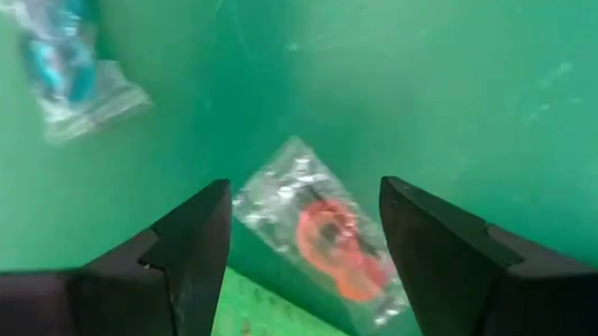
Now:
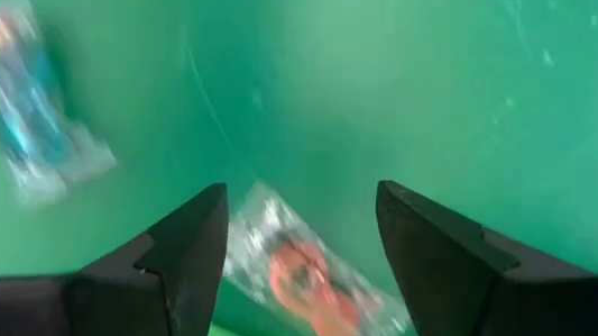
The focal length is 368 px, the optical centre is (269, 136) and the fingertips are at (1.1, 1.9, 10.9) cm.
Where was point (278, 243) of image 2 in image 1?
[308, 198]
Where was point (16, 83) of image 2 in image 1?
[46, 10]
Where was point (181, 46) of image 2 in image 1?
out of view
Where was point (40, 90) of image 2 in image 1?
[71, 21]
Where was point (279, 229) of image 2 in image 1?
[310, 184]
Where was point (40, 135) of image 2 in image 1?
[70, 69]
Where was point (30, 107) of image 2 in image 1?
[60, 38]
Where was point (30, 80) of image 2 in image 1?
[61, 8]
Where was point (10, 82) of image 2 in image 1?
[40, 8]
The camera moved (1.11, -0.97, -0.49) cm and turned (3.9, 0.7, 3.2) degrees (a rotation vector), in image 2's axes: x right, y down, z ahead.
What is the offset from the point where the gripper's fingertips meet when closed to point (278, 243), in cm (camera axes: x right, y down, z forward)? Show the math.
Same point in image 1: (308, 198)
Lens distortion: small
Without the rotation = (308, 198) rotated by (-3.9, -0.7, -3.2) degrees = (308, 222)
Disparity in x = 308 - 278 = 30 px
Pixels from centre = 308 - 269 = 39 px
Depth = (focal length · move right - pixels from centre · move ahead) / disparity = (368 · 1.11 - 39 · (-0.49)) / 30 = (408.48 - (-19.11)) / 30 = 427.59 / 30 = 14.3 cm
Right of the camera = (x - centre x) · depth / focal length = (278 - 269) · 14.3 / 368 = 0.3 cm
Down from the camera = (y - centre y) · depth / focal length = (243 - 136) · 14.3 / 368 = 4.2 cm
From the fingertips = (right, down, depth) - fingertips = (0.3, 4.2, 14.3) - (1.1, 1.9, 10.9) = (-0.8, 2.3, 3.4) cm
Between the fingers? no
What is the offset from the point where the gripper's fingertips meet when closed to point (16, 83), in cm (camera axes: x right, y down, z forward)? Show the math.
Same point in image 1: (46, 10)
Lens distortion: small
Without the rotation = (46, 10) rotated by (-3.9, -0.7, -3.2) degrees = (38, 49)
Disparity in y = 49 - 83 = -34 px
Pixels from centre = 49 - 136 = -87 px
Depth = (focal length · move down - pixels from centre · move ahead) / disparity = (368 · (-0.97) - (-87) · (-0.49)) / (-34) = (-356.96 - 42.63) / (-34) = -399.59 / (-34) = 11.8 cm
Right of the camera = (x - centre x) · depth / focal length = (16 - 269) · 11.8 / 368 = -8.1 cm
Down from the camera = (y - centre y) · depth / focal length = (83 - 136) · 11.8 / 368 = -1.7 cm
From the fingertips = (right, down, depth) - fingertips = (-8.1, -1.7, 11.8) - (1.1, 1.9, 10.9) = (-9.2, -3.6, 0.9) cm
Between the fingers? no
